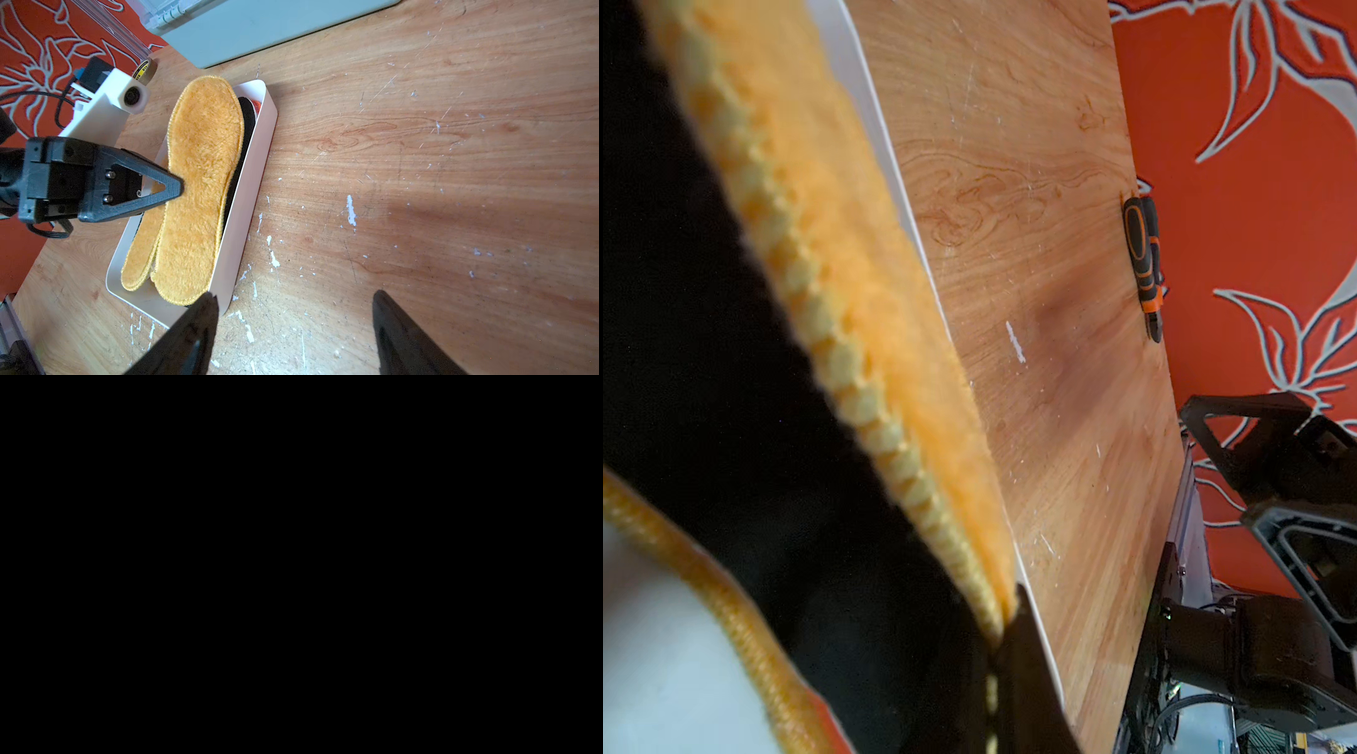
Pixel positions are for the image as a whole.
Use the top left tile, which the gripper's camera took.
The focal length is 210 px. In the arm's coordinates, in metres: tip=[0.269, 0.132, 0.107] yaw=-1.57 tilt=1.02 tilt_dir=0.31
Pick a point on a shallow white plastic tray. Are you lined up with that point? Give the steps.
Shallow white plastic tray: pixel (256, 181)
Spot straight below the gripper: (346, 301)
Offset right in the image ≈ -0.092 m
Offset up in the image ≈ 0.117 m
Image right, in the arm's axes = (cos(yaw), sin(yaw)) = (cos(-1.57), sin(-1.57)) = (0.001, -1.000)
Image up, in the arm's axes = (-sin(yaw), cos(yaw)) = (1.000, 0.001)
Move = offset right × image right + offset up × image up = -0.092 × (0.001, -1.000) + 0.117 × (1.000, 0.001) = (0.117, 0.092) m
Goal = tip + move = (0.269, 0.132) + (0.117, 0.092) = (0.386, 0.224) m
Distance to move = √(0.117² + 0.092²) = 0.149 m
Lined up (within 0.02 m)? 0.149 ≥ 0.02, so no
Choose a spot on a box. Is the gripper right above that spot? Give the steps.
Box: pixel (250, 208)
Spot straight below the gripper: (346, 301)
Offset right in the image ≈ -0.099 m
Offset up in the image ≈ 0.088 m
Image right, in the arm's axes = (cos(yaw), sin(yaw)) = (cos(-1.57), sin(-1.57)) = (0.001, -1.000)
Image up, in the arm's axes = (-sin(yaw), cos(yaw)) = (1.000, 0.001)
Move = offset right × image right + offset up × image up = -0.099 × (0.001, -1.000) + 0.088 × (1.000, 0.001) = (0.088, 0.099) m
Goal = tip + move = (0.269, 0.132) + (0.088, 0.099) = (0.357, 0.231) m
Distance to move = √(0.088² + 0.099²) = 0.132 m
Lined up (within 0.02 m)? 0.132 ≥ 0.02, so no
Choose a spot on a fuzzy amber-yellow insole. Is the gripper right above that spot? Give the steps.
Fuzzy amber-yellow insole: pixel (200, 181)
Spot straight below the gripper: (346, 301)
Offset right in the image ≈ -0.131 m
Offset up in the image ≈ 0.105 m
Image right, in the arm's axes = (cos(yaw), sin(yaw)) = (cos(-1.57), sin(-1.57)) = (0.001, -1.000)
Image up, in the arm's axes = (-sin(yaw), cos(yaw)) = (1.000, 0.001)
Move = offset right × image right + offset up × image up = -0.131 × (0.001, -1.000) + 0.105 × (1.000, 0.001) = (0.105, 0.131) m
Goal = tip + move = (0.269, 0.132) + (0.105, 0.131) = (0.374, 0.263) m
Distance to move = √(0.105² + 0.131²) = 0.168 m
Lined up (within 0.02 m)? 0.168 ≥ 0.02, so no
